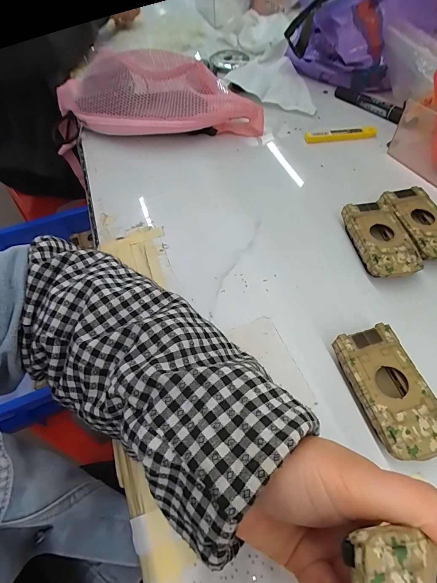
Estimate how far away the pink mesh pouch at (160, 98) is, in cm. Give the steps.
Edges: (58, 105), (261, 106)
Physical size ≈ 28.8 cm
Apparent size = sqrt((261 - 58)^2 + (106 - 105)^2) = 203 px
Focal length ≈ 310 px
Depth = focal length * physical size / apparent size = 310 * 28.8 / 203 = 44.0 cm
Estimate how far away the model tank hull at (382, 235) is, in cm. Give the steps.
Edges: (363, 204), (401, 276)
Physical size ≈ 8.7 cm
Apparent size = sqrt((401 - 363)^2 + (276 - 204)^2) = 81 px
Depth = focal length * physical size / apparent size = 310 * 8.7 / 81 = 33.3 cm
